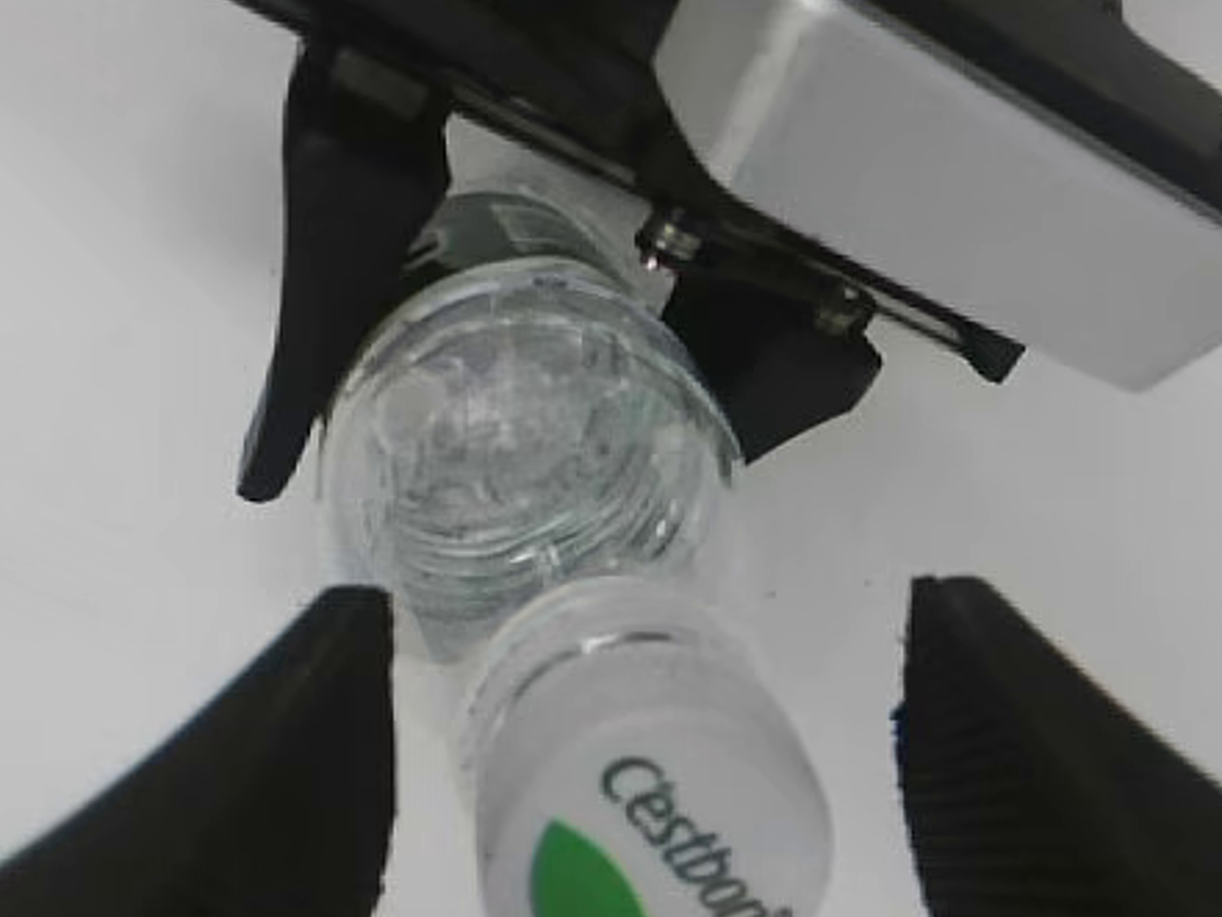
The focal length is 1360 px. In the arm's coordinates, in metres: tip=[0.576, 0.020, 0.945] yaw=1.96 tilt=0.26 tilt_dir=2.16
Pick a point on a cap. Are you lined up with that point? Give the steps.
Cap: at (641, 826)
Going straight down, the gripper lands at: (644, 659)
Offset right in the image ≈ -0.001 m
Offset up in the image ≈ -0.014 m
Image right, in the arm's axes = (cos(yaw), sin(yaw)) = (cos(1.96), sin(1.96)) = (-0.379, 0.925)
Image up, in the arm's axes = (-sin(yaw), cos(yaw)) = (-0.925, -0.379)
Move = offset right × image right + offset up × image up = -0.001 × (-0.379, 0.925) + (-0.014) × (-0.925, -0.379) = (0.013, 0.004) m
Goal = tip + move = (0.576, 0.020) + (0.013, 0.004) = (0.589, 0.024) m
Distance to move = √(0.013² + 0.004²) = 0.014 m
Lined up (within 0.02 m)? 0.014 < 0.02, so yes
